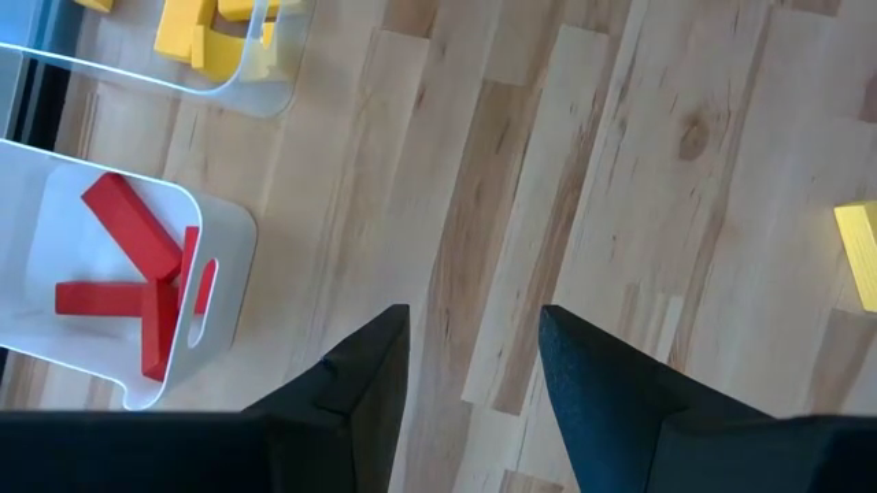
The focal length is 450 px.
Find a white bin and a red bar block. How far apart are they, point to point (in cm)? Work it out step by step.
White bin: pixel (59, 248), depth ≈ 34.6 cm
Red bar block: pixel (114, 203), depth ≈ 32.9 cm
Difference across the image ≈ 6.6 cm
Depth difference = 34.6 - 32.9 = 1.7 cm
Straight-line distance = √(difference across the image² + depth difference²) = √(6.6² + 1.7²) = 6.8 cm
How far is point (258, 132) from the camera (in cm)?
33.5
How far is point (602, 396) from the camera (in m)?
0.075
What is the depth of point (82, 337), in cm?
33.2
